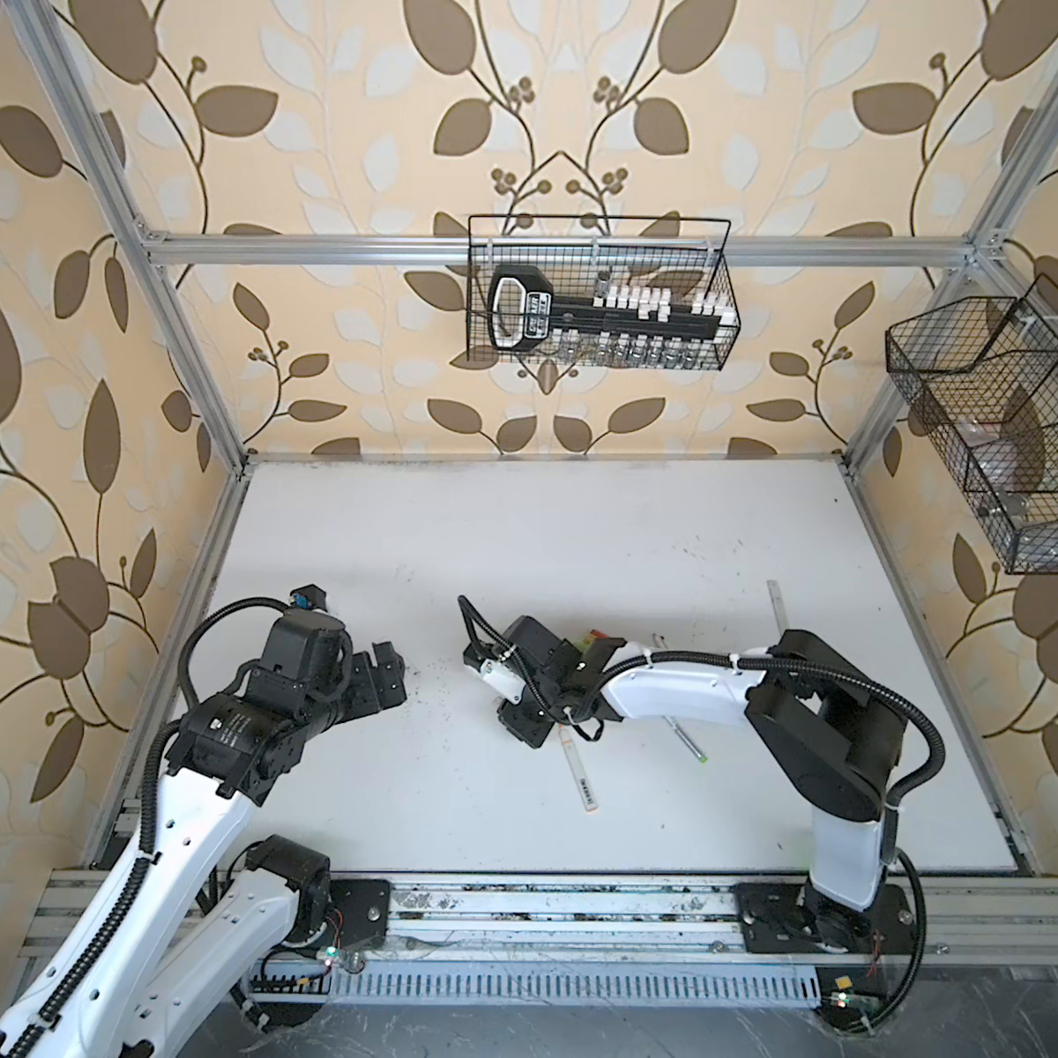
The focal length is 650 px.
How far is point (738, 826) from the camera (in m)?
0.821
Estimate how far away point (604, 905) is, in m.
0.761
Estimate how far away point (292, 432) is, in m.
1.243
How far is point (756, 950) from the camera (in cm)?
72.4
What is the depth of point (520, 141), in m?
0.850
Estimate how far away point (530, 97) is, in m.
0.814
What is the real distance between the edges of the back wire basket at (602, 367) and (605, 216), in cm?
23.2
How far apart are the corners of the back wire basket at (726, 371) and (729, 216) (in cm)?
21.5
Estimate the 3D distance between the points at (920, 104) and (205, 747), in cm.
106.9
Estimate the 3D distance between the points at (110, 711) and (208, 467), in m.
0.481
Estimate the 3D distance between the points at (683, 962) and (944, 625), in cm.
65.6
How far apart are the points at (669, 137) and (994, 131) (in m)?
0.415
